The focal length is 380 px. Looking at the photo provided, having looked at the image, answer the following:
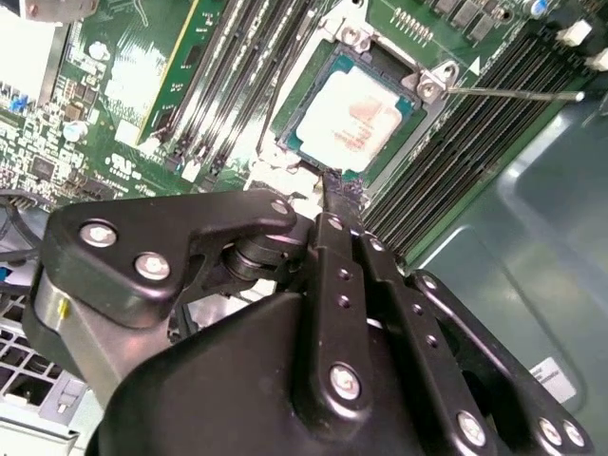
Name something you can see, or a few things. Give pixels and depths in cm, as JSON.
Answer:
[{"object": "cpu", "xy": [352, 118], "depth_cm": 18.8}]

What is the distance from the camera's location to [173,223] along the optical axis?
0.277ft

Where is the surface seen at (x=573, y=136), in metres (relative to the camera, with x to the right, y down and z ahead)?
(0.135, -0.045, 0.186)

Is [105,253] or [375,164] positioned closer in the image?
[105,253]

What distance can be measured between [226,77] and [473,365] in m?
0.160

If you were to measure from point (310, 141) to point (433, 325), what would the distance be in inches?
4.97

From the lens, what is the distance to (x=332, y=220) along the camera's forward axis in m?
0.124

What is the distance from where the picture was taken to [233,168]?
212 mm

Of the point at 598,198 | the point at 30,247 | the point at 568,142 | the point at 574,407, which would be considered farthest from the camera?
the point at 30,247

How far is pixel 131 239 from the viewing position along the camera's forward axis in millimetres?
73

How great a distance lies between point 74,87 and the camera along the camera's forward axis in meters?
0.188

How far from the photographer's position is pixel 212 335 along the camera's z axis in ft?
0.222

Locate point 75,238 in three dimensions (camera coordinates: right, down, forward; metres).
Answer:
(-0.040, 0.002, 0.066)

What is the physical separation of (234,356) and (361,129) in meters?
0.151

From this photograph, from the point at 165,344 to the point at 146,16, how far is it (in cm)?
16.3

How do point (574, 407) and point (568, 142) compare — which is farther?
point (568, 142)

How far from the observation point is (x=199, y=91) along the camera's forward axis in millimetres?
185

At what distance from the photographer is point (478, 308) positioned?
0.609 ft
